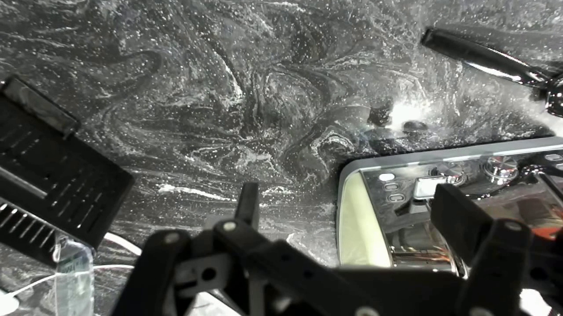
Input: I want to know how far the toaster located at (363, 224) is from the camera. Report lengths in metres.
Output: 0.335
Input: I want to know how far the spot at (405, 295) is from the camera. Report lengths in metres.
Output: 0.085
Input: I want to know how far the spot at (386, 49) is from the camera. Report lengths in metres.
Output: 0.326
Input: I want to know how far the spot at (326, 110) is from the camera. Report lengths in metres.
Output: 0.362
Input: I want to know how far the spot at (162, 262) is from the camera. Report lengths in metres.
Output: 0.096
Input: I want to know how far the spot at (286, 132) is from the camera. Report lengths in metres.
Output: 0.375
